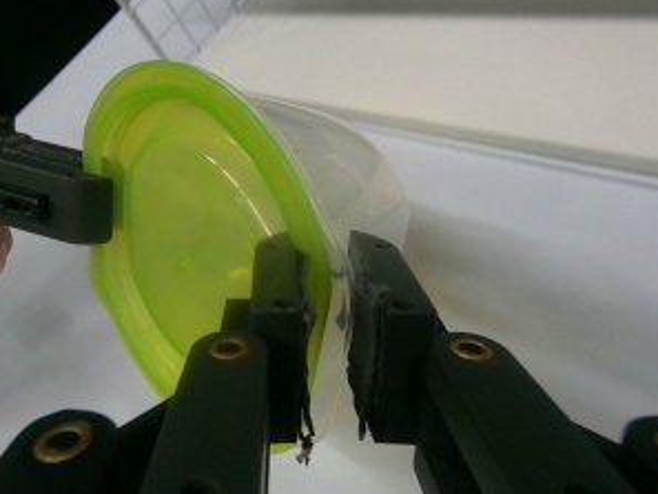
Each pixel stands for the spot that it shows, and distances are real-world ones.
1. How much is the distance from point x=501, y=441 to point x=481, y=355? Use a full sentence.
Measured point to point, point x=501, y=441 and point x=481, y=355 are 1.9 cm apart.
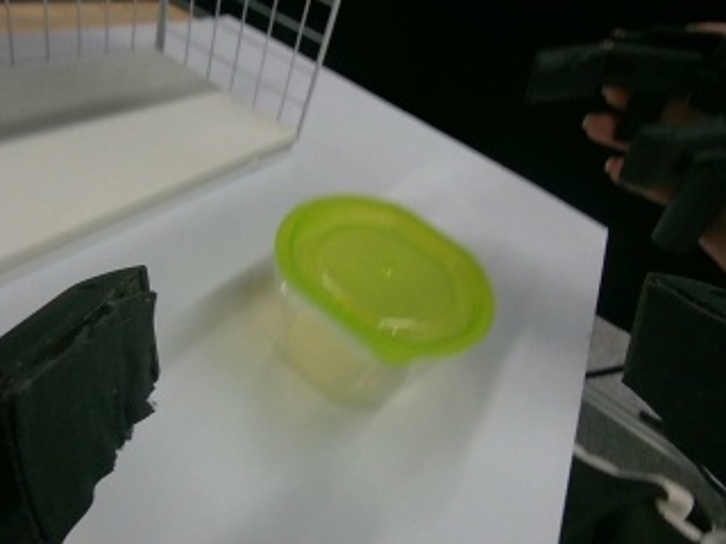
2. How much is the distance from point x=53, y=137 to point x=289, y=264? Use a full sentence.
Measured point to point, point x=53, y=137 and point x=289, y=264 are 19.0 cm apart.
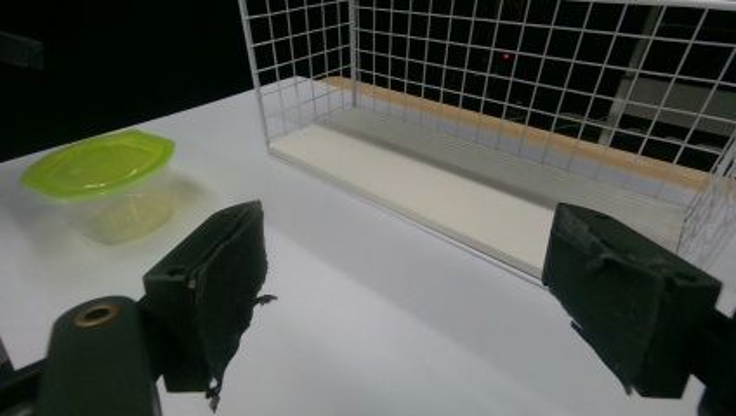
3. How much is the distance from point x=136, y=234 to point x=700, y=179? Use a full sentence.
Measured point to point, point x=136, y=234 and point x=700, y=179 are 55.1 cm apart.
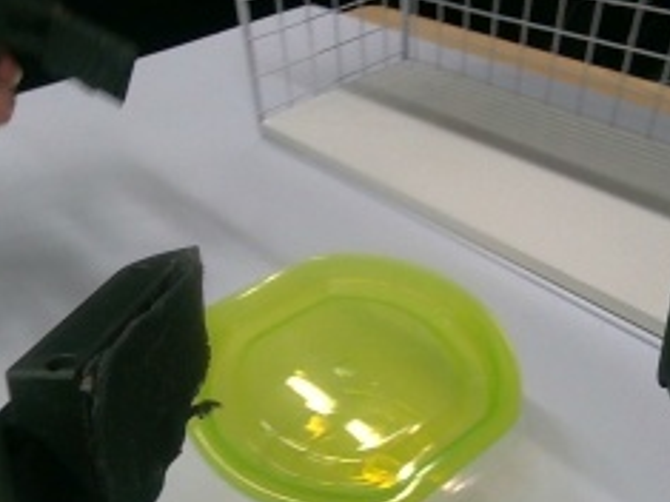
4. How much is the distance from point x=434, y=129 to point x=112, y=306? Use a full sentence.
Measured point to point, point x=434, y=129 and point x=112, y=306 are 37.0 cm apart.
